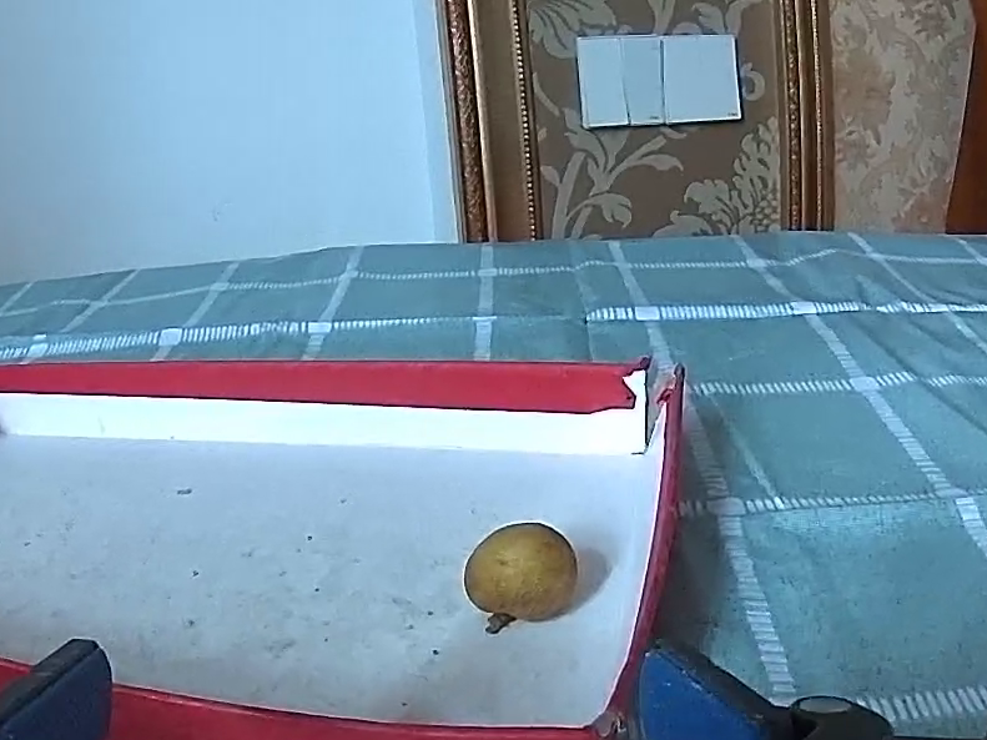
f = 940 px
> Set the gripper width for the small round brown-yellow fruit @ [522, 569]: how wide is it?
0.031 m
